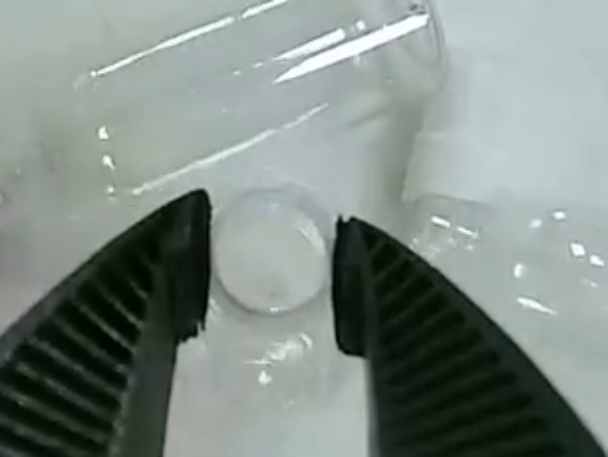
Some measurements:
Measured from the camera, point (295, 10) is 0.234 metres away.
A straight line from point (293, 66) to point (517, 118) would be 0.060 metres long.
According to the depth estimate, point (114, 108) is 0.228 metres from the camera.
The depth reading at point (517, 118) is 0.233 metres.
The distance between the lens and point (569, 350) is 0.228 metres.
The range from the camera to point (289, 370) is 0.224 metres.
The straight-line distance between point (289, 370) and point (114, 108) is 0.080 metres.
